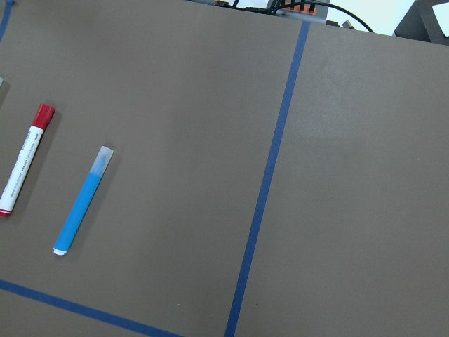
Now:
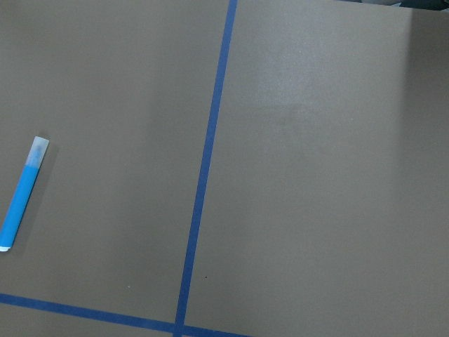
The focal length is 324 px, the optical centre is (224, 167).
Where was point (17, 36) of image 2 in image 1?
[91, 47]
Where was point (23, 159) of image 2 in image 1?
[88, 166]
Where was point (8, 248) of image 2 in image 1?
[64, 252]
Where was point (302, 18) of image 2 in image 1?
[372, 53]
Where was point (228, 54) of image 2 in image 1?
[295, 82]
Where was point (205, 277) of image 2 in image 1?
[256, 304]
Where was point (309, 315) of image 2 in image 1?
out of view
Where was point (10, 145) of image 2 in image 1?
[75, 151]
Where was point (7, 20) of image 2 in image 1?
[83, 31]
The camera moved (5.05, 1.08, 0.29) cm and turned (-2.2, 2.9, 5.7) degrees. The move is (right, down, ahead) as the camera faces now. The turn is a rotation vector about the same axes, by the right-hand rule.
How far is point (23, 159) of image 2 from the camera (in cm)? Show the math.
Same point in image 1: (88, 166)
Lens distortion: small
Without the rotation = (88, 166) rotated by (2.2, -2.9, -5.7) degrees = (68, 168)
Disparity in x = 68 - 23 = 45 px
Pixels from centre = 68 - 224 = -156 px
Depth = (focal length * move right - pixels from centre * move ahead) / disparity = (324 * 5.05 - (-156) * 0.29) / 45 = (1636.2 - (-45.24)) / 45 = 1681.44 / 45 = 37.4 cm
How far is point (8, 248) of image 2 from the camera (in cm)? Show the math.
Same point in image 1: (64, 252)
Lens distortion: small
Without the rotation = (64, 252) rotated by (2.2, -2.9, -5.7) degrees = (54, 257)
Disparity in x = 54 - 8 = 46 px
Pixels from centre = 54 - 224 = -170 px
Depth = (focal length * move right - pixels from centre * move ahead) / disparity = (324 * 5.05 - (-170) * 0.29) / 46 = (1636.2 - (-49.3)) / 46 = 1685.5 / 46 = 36.6 cm
